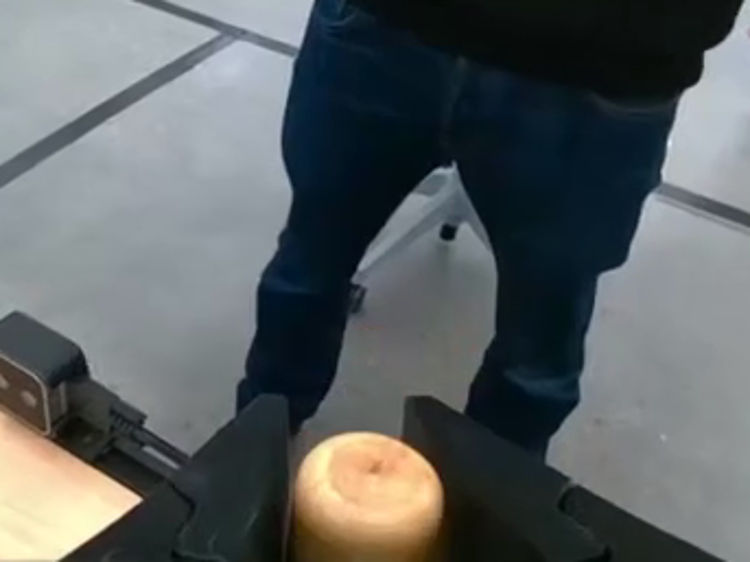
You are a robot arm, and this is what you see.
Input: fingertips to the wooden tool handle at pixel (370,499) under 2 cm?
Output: Nope.
